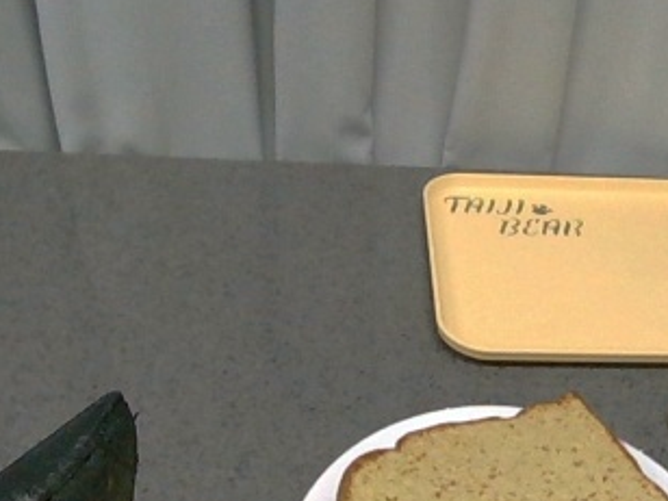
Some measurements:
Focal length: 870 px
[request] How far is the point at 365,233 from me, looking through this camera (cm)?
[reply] approximately 66.6cm
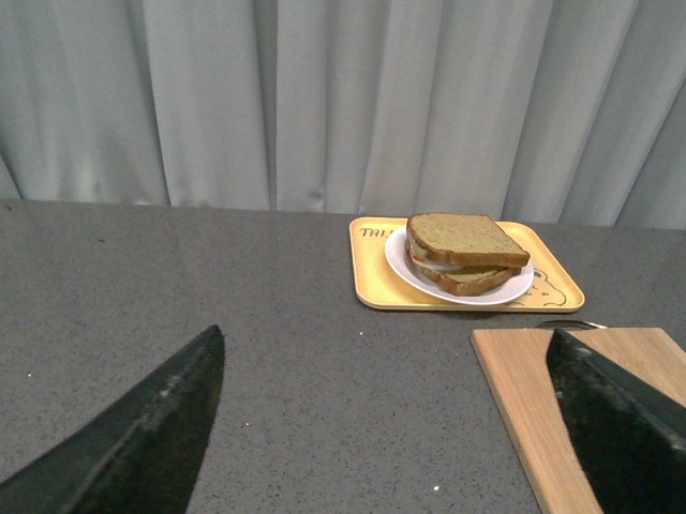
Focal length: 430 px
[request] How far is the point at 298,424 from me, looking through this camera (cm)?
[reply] approximately 38.8cm
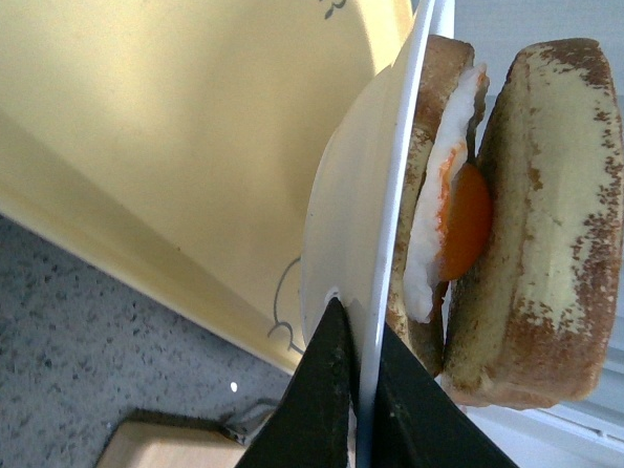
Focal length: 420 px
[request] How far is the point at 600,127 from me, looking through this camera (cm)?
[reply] approximately 9.7cm
